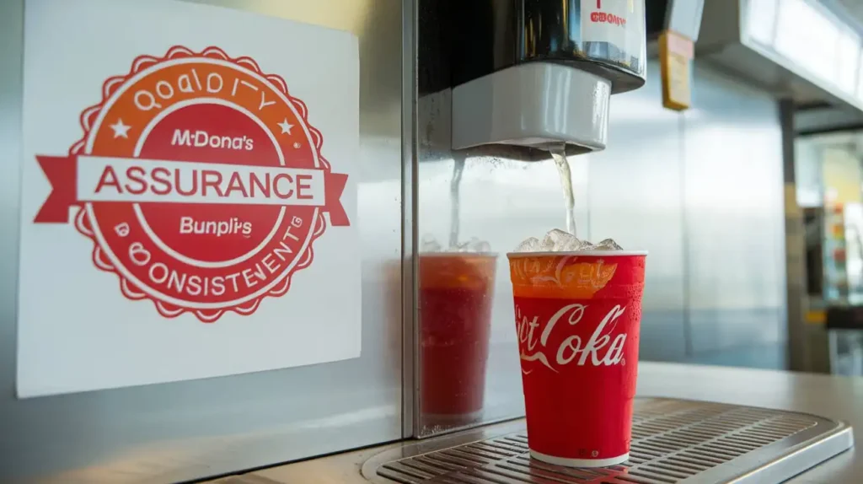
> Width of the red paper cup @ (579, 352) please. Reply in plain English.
The breadth of the red paper cup @ (579, 352) is about 75mm.
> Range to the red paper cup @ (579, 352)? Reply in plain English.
From the look of it, the red paper cup @ (579, 352) is 650mm from the camera.
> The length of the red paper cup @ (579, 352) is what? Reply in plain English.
The span of the red paper cup @ (579, 352) along its longest direction is 136mm.
